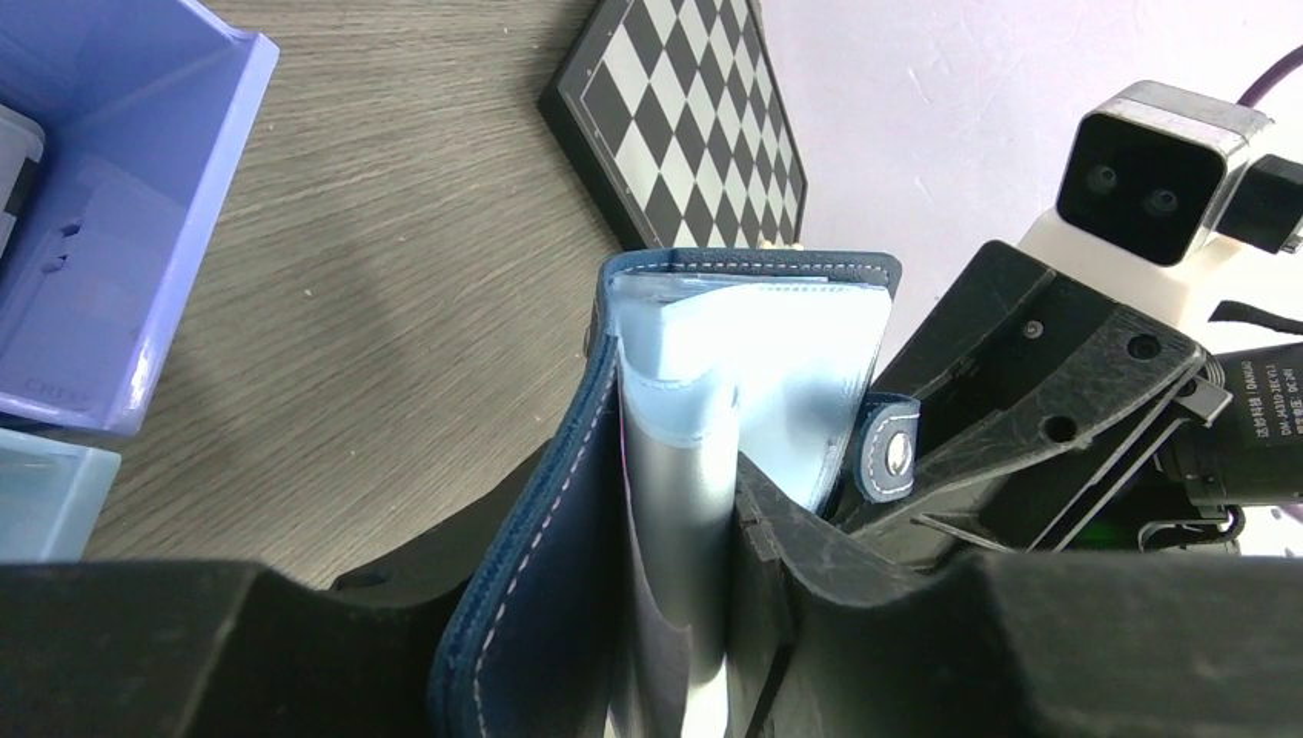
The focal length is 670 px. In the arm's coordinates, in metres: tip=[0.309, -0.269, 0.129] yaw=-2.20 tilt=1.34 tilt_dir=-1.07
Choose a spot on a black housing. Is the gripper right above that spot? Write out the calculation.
Black housing: pixel (1230, 460)
Where the gripper would land: (312, 466)
Error right in the picture ≈ 0.166 m
Error up in the picture ≈ 0.003 m
Picture right, in the arm's axes = (cos(yaw), sin(yaw)) = (cos(-2.20), sin(-2.20)) = (-0.589, -0.808)
Picture up, in the arm's axes = (-sin(yaw), cos(yaw)) = (0.808, -0.589)
Move = error right * picture right + error up * picture up = 0.166 * (-0.589, -0.808) + 0.003 * (0.808, -0.589) = (-0.095, -0.136) m
Goal = tip + move = (0.309, -0.269) + (-0.095, -0.136) = (0.214, -0.405) m
Distance to move = sqrt((-0.095)^2 + (-0.136)^2) = 0.166 m
Lined up (within 0.02 m)? 0.166 >= 0.02, so no
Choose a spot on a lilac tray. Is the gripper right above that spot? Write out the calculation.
Lilac tray: pixel (108, 291)
Where the gripper would land: (312, 466)
Error right in the picture ≈ -0.084 m
Error up in the picture ≈ 0.022 m
Picture right, in the arm's axes = (cos(yaw), sin(yaw)) = (cos(-2.20), sin(-2.20)) = (-0.589, -0.808)
Picture up, in the arm's axes = (-sin(yaw), cos(yaw)) = (0.808, -0.589)
Move = error right * picture right + error up * picture up = -0.084 * (-0.589, -0.808) + 0.022 * (0.808, -0.589) = (0.067, 0.055) m
Goal = tip + move = (0.309, -0.269) + (0.067, 0.055) = (0.376, -0.214) m
Distance to move = sqrt(0.067^2 + 0.055^2) = 0.087 m
Lined up (within 0.02 m)? 0.087 >= 0.02, so no
